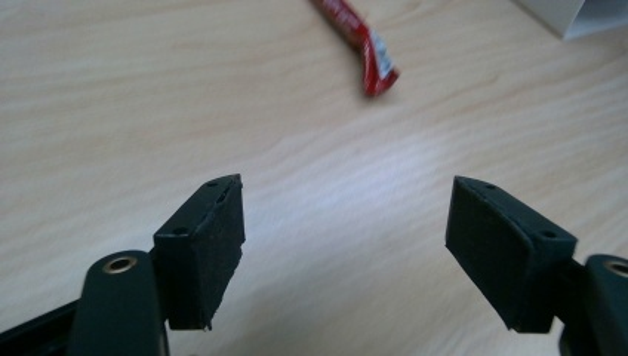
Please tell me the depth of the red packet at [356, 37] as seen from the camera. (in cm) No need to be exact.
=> ~20 cm
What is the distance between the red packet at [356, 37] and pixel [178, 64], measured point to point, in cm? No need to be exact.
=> ~11 cm
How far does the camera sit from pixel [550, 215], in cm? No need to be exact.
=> ~16 cm
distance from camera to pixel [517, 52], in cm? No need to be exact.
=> ~23 cm
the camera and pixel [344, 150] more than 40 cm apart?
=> No
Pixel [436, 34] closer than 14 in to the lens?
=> Yes
